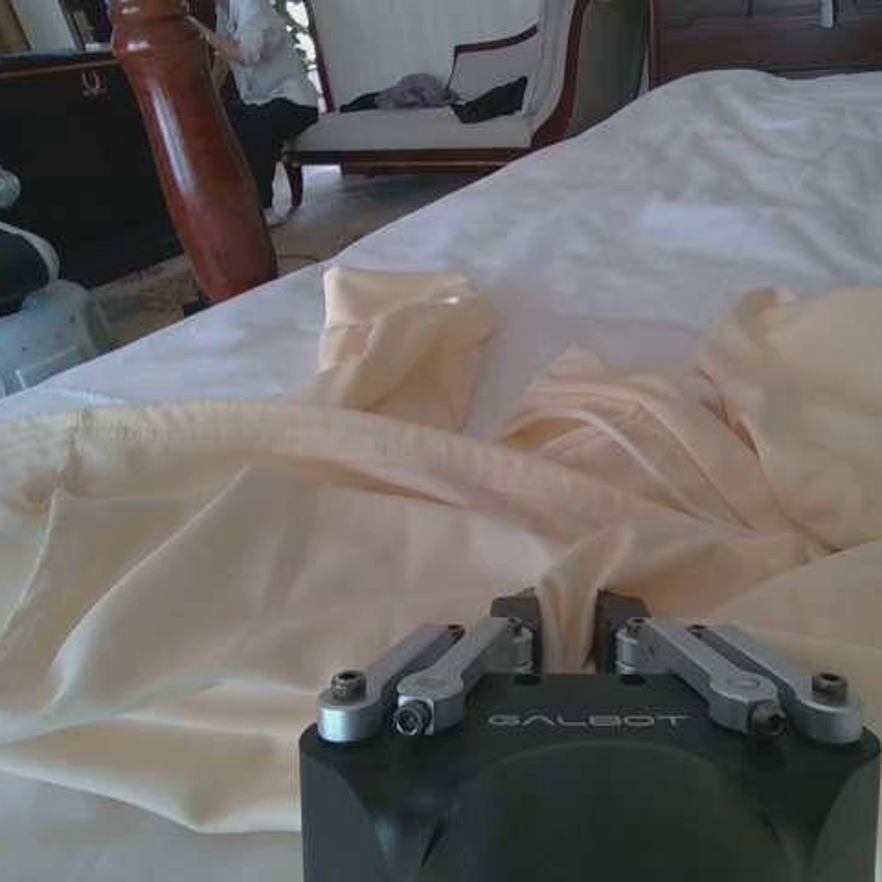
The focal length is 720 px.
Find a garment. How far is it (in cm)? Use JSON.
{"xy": [272, 74], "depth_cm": 344.4}
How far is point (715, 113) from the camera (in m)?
1.183
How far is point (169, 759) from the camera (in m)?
0.230
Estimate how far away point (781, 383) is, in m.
0.369
